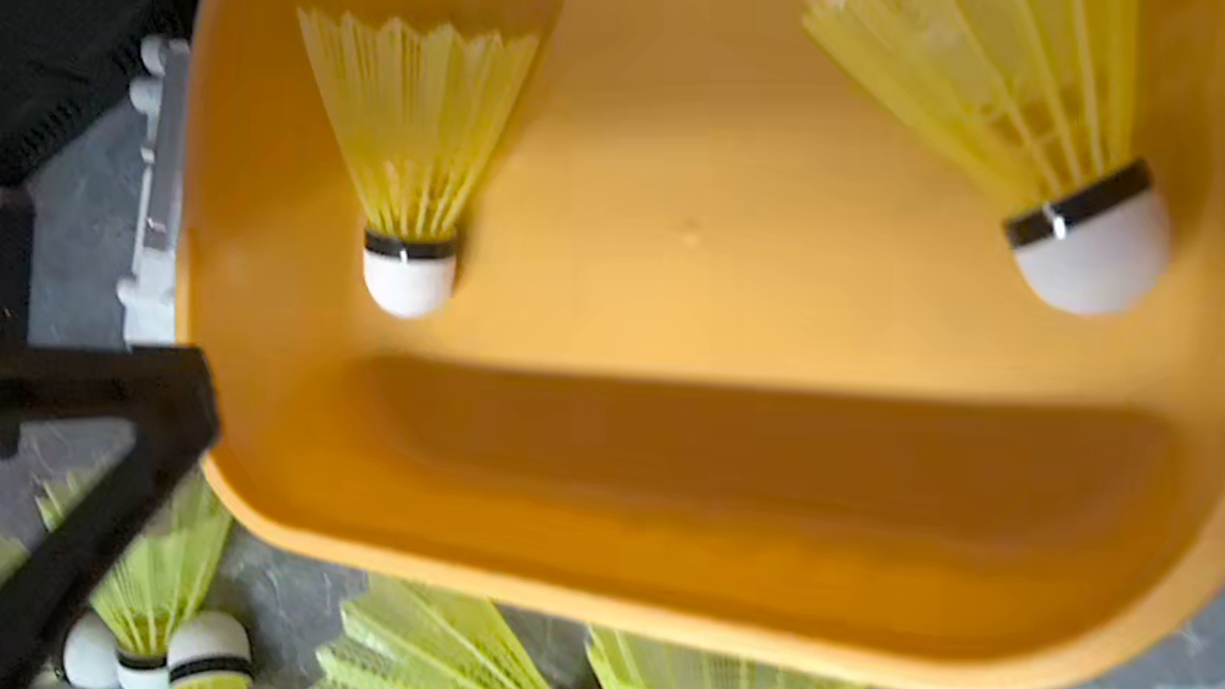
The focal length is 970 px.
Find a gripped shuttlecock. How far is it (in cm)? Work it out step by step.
Position in the image: (422, 91)
Opposite edges: (386, 310), (419, 29)
Apparent size = √((419 - 386)² + (310 - 29)²) = 283 px
True size ≈ 7.3 cm
Distance = focal length × true size / apparent size = 970 × 7.3 / 283 = 25.0 cm
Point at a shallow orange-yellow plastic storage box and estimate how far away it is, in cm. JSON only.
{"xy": [748, 419], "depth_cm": 24.2}
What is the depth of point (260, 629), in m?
0.343
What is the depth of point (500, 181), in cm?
28.2
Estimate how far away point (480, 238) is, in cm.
28.6
